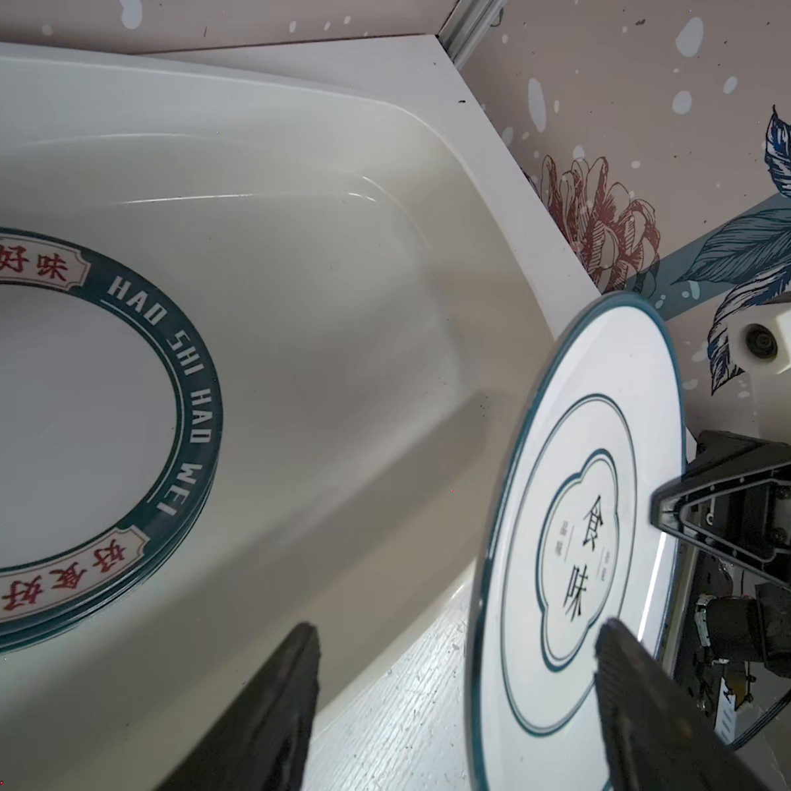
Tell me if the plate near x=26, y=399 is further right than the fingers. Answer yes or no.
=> No
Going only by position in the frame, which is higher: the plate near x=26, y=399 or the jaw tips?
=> The plate near x=26, y=399
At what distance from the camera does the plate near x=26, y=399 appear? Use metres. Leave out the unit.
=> 0.222
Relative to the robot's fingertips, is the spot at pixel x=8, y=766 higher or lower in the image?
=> Lower
